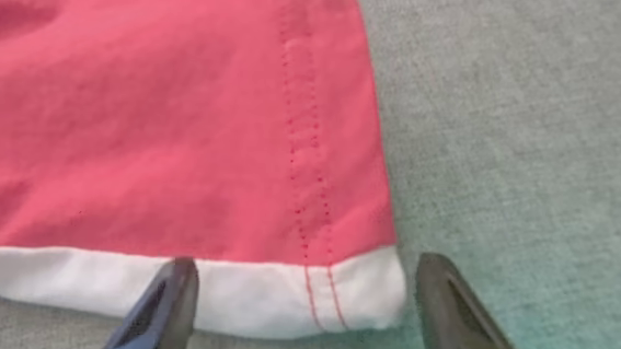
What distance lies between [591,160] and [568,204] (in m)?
0.014

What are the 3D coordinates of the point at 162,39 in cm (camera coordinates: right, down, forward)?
(-3.4, -3.1, 12.8)

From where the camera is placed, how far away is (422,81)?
0.149m

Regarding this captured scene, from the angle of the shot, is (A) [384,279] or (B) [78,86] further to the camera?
(B) [78,86]

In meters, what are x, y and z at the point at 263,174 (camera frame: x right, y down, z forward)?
(-0.010, 0.000, 0.115)

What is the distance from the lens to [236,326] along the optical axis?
0.108 m

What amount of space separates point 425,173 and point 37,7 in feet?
0.373

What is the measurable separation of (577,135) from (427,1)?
65 millimetres

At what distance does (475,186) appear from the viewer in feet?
0.416

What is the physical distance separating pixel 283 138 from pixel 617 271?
0.246 ft

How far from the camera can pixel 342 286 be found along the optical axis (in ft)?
0.337

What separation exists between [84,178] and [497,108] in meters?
0.102

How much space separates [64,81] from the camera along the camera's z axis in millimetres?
129

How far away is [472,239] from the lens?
0.119m

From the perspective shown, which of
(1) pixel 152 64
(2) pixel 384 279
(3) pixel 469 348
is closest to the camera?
(3) pixel 469 348

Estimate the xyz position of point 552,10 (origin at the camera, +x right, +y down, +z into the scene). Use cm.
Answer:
(7.0, -4.7, 16.2)

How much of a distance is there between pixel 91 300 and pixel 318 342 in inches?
1.98

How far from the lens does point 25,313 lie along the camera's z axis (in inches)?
4.74

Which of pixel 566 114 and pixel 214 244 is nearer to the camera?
pixel 214 244

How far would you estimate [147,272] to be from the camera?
114 mm

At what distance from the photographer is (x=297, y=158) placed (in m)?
0.114

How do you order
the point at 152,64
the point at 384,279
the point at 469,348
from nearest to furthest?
the point at 469,348, the point at 384,279, the point at 152,64
